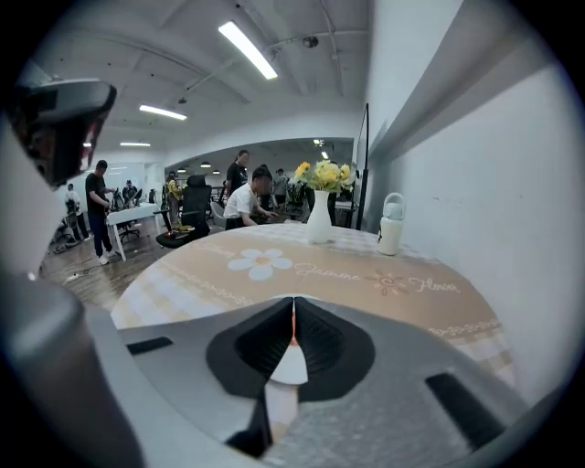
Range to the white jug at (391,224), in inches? Around 17.0in.
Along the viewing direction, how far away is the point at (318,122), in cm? Around 246.6cm.
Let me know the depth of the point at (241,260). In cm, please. Around 39.8cm.
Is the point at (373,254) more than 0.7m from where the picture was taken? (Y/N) N.
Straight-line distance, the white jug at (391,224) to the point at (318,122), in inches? Around 121.7in.
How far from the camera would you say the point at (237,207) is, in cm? Around 149.1cm.
